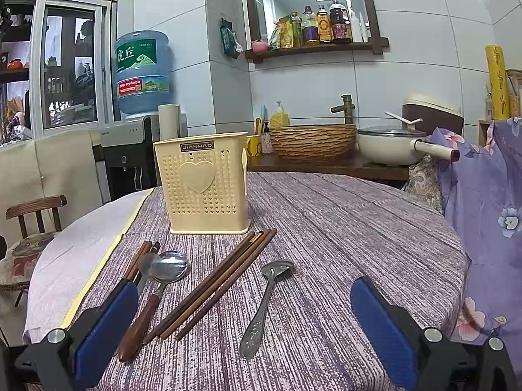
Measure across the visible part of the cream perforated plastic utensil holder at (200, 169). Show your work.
Real size: about 13.1 cm
Edge pixels: (163, 185), (245, 183)
Size in the image = sqrt((245 - 163)^2 + (185 - 183)^2) = 82 px
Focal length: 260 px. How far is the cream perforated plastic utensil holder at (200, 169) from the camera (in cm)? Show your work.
Depth = focal length * real size / size in the image = 260 * 13.1 / 82 = 41.5 cm
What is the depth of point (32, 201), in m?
0.745
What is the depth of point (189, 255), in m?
0.359
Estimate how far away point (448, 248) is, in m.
0.285
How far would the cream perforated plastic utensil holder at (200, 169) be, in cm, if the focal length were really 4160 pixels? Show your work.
Depth = focal length * real size / size in the image = 4160 * 13.1 / 82 = 664.6 cm
